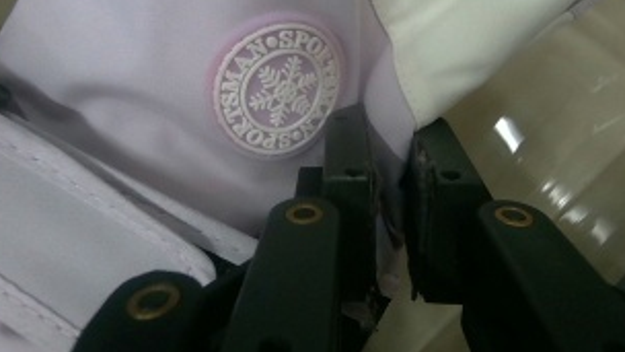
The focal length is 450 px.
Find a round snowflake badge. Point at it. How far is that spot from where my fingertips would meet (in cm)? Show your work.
Where the fingertips would meet: pixel (373, 151), depth ~ 11.2 cm
Round snowflake badge: pixel (280, 71), depth ~ 9.0 cm
Forward = object depth - fingertip depth = 9.0 - 11.2 = -2.2 cm
Right of the fingertips ~ -2.0 cm
Down from the fingertips ~ -1.7 cm
Straight-line distance = sqrt(forward**2 + right**2 + down**2) = sqrt((-2.2)**2 + (-2.0)**2 + (-1.7)**2) = 3.4 cm
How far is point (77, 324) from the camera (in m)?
0.079
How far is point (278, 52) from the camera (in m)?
0.088
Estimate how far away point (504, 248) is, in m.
0.061
